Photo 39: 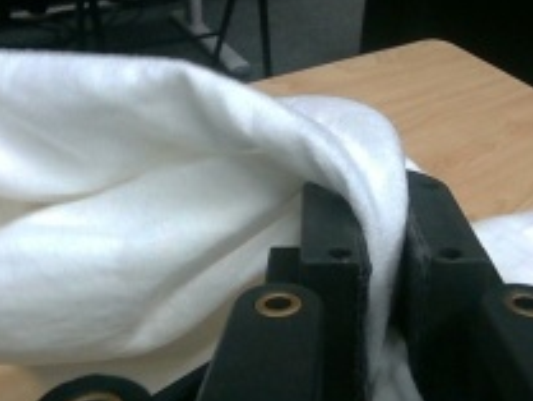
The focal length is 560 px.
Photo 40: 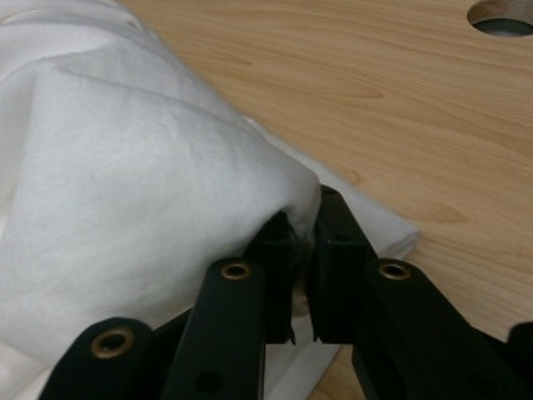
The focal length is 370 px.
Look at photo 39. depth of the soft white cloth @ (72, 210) 4.8 inches.
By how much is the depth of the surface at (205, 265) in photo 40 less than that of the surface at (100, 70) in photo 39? 0.8 inches.
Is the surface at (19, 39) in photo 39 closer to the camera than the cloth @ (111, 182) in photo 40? No.
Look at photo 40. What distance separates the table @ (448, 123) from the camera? 8.0 inches.
